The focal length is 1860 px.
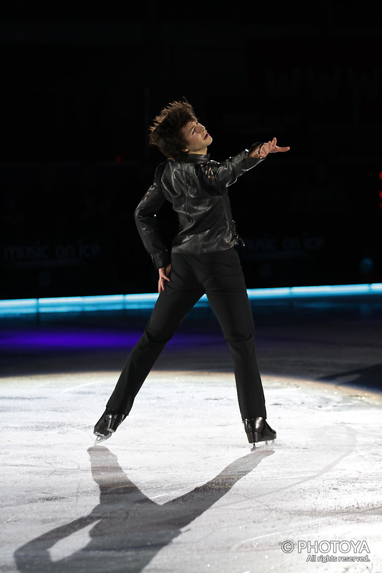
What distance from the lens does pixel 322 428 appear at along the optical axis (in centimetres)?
1101

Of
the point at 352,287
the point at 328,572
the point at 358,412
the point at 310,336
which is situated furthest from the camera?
the point at 352,287

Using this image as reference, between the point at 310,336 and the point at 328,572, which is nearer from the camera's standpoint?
the point at 328,572

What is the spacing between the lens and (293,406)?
488 inches

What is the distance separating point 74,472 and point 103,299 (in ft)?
65.8

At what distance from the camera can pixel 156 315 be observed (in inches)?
405

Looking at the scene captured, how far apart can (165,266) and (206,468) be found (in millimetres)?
1598

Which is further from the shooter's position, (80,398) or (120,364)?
(120,364)

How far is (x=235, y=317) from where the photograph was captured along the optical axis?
9977 mm

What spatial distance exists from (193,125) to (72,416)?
2592mm

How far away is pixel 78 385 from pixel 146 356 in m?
3.89

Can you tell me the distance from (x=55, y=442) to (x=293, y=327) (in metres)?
11.4

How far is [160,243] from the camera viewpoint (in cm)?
1048

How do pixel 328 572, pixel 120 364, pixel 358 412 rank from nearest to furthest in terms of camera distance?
pixel 328 572 < pixel 358 412 < pixel 120 364

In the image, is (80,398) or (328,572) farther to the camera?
(80,398)

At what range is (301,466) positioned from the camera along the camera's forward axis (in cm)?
918

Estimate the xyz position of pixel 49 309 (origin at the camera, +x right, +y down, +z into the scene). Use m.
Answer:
(-2.04, 0.33, 26.80)

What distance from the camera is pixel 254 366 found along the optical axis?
10.1m

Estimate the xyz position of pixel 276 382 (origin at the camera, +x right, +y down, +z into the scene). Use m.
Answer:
(0.66, 0.74, 14.34)

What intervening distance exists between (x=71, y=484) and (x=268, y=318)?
1487 centimetres

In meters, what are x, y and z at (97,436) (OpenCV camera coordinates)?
(-0.52, 0.84, 10.41)

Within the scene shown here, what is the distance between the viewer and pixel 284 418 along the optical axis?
1159cm

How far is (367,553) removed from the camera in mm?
6578
